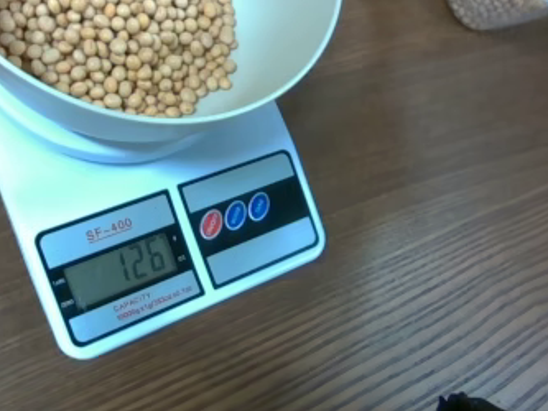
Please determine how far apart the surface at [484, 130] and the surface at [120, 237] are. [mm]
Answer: 272 millimetres
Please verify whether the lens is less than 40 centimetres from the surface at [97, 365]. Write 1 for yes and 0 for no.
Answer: 1
